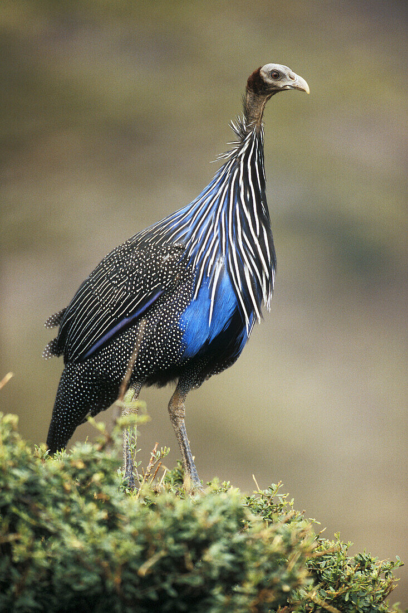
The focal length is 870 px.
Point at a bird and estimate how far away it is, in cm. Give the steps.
Location: (177, 290)
Opposite edges: (52, 452), (306, 84)
Span in pixels = sqrt((306 - 52)^2 + (452 - 84)^2) = 447 px
Real span: about 52.0 cm
Distance from the camera = focal length * real span / span in pixels = 870 * 52.0 / 447 = 101.2 cm
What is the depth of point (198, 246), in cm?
100.0
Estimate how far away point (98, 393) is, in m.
1.056
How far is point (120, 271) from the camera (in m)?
1.026
